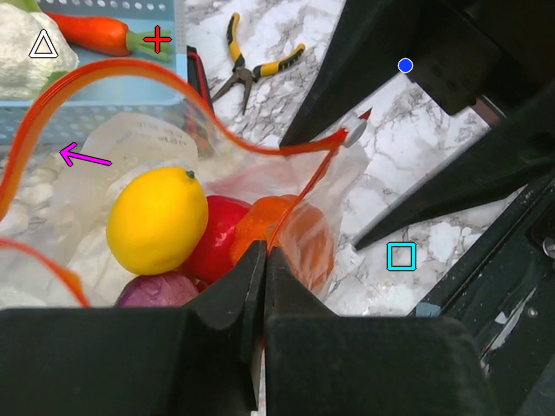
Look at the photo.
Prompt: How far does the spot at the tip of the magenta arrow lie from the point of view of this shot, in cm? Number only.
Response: 38.1

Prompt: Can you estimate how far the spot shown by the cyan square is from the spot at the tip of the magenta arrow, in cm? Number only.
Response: 41.4

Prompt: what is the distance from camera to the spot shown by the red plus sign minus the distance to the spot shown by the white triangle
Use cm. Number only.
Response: 7.0

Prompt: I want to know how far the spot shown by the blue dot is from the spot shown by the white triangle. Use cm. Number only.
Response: 36.6

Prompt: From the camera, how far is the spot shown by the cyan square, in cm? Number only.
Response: 41.4

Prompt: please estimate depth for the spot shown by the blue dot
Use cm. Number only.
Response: 17.1

